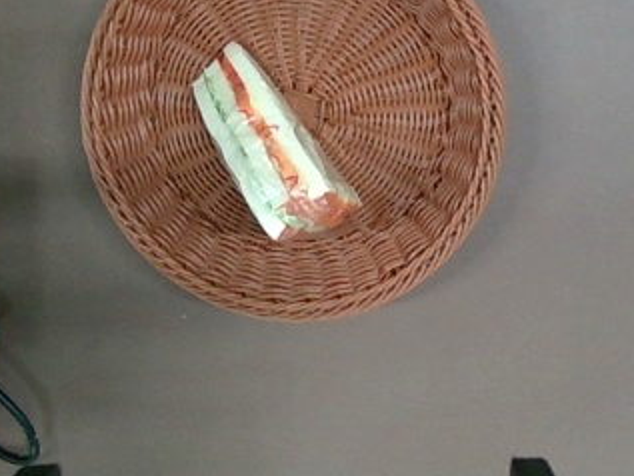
* **true distance the round reddish-brown basket located at <155, 15> to the sandwich located at <271, 143> (cm):** 14
* **the point at <627, 51> distance from lens (cm):** 55
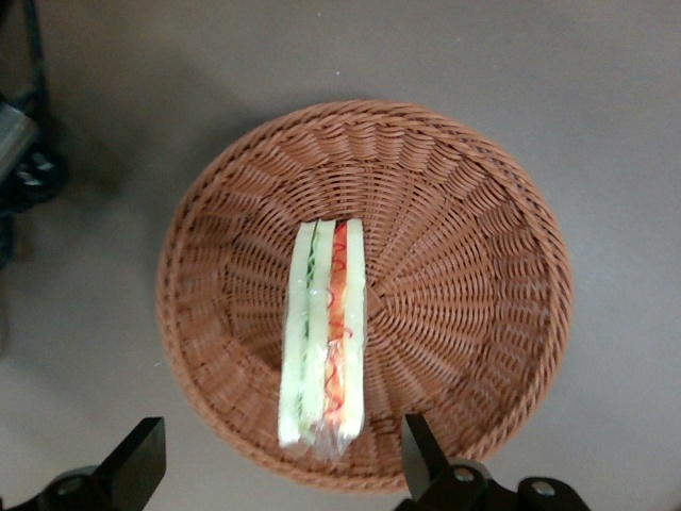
* **true distance the point at <44, 439> to the point at <399, 29> (cm):** 46
* **the point at <44, 439> distance from lens (cm):** 37
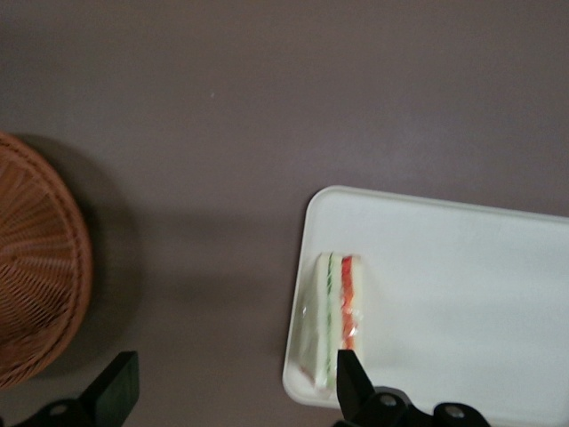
* **true distance the round wicker basket located at <35, 268> to the sandwich located at <332, 317> (cm):** 35
* **the sandwich located at <332, 317> distance from lens (cm):** 35
